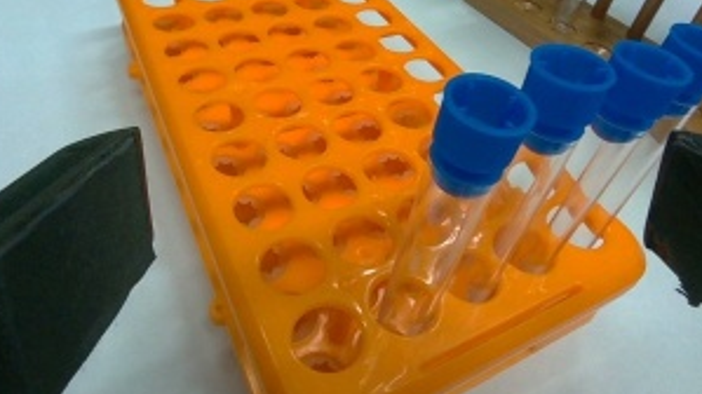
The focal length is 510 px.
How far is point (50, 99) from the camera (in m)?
0.25
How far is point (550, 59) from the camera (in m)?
0.10
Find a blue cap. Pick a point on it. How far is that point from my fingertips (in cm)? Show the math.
Where the fingertips would meet: at (393, 163), depth ~ 11.4 cm
Blue cap: at (480, 158), depth ~ 8.7 cm
Forward = object depth - fingertip depth = 8.7 - 11.4 = -2.7 cm
Right of the fingertips ~ 1.3 cm
Down from the fingertips ~ -0.3 cm
Distance = sqrt(forward**2 + right**2 + down**2) = sqrt((-2.7)**2 + 1.3**2 + (-0.3)**2) = 3.0 cm
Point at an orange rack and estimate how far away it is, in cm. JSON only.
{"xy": [289, 71], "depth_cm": 20.9}
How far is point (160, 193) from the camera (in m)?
0.22
